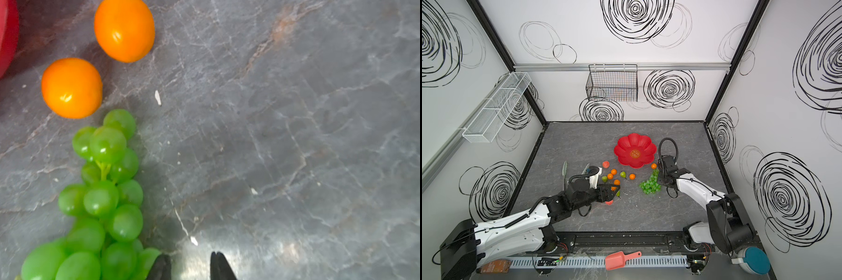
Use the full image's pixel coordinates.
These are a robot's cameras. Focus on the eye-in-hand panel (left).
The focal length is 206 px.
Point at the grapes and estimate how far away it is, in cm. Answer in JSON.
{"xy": [100, 199], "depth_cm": 10.6}
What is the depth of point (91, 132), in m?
0.122
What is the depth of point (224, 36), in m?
0.127
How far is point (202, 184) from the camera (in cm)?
13.1
